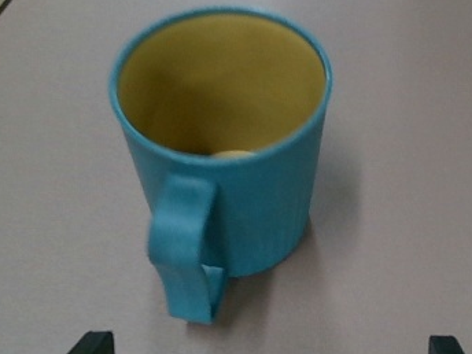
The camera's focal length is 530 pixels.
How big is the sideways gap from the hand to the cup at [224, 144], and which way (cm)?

Maybe 3.3 centimetres to the left.

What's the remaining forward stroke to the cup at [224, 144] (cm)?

Looks like 11.7 centimetres.

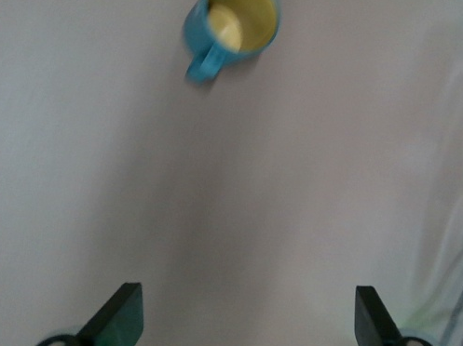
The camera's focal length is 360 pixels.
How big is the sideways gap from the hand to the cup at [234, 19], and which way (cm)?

Maybe 3.7 centimetres to the left.

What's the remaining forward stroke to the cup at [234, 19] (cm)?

Looks like 29.0 centimetres.

